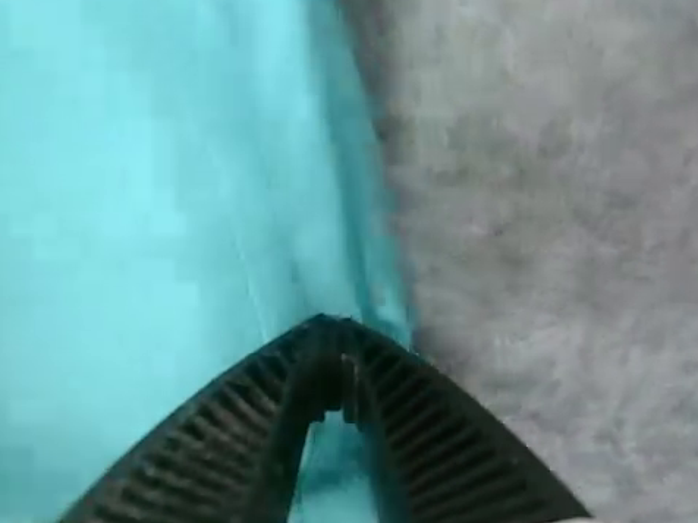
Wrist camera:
Looking at this photo, what's the depth of the spot at pixel (118, 346)?
=> Roughly 13.7 cm from the viewpoint.
Looking at this photo, what's the depth of the spot at pixel (666, 167)?
=> 11.0 cm, roughly.
Depth estimate for the spot at pixel (76, 345), please.
=> Maybe 13.9 cm.
Let me know the depth of the spot at pixel (261, 69).
=> Looks like 11.3 cm.
How far off is the spot at pixel (88, 198) from whoever took this picture?
=> 12.7 cm, roughly.
How much distance separates the camera from the spot at pixel (490, 432)?
=> Roughly 9.8 cm from the viewpoint.
Measure the straight-line distance from the spot at pixel (118, 346) to the spot at pixel (490, 432).
=> Best guess: 7.9 cm.
